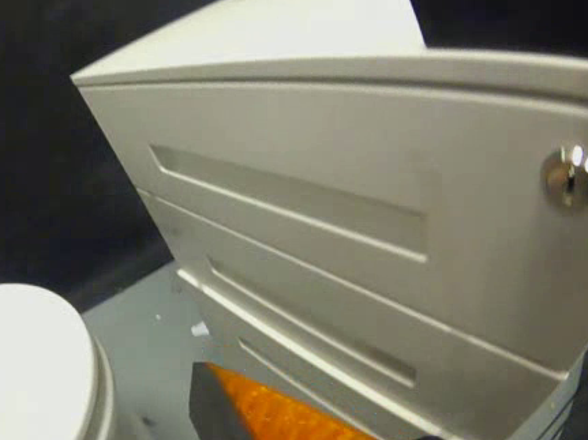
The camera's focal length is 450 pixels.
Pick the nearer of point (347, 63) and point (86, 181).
point (347, 63)
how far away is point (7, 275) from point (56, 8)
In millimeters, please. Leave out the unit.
768
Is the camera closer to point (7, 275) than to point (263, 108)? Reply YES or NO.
NO
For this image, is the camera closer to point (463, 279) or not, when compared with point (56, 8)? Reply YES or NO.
YES
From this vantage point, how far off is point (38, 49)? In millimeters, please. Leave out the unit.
758
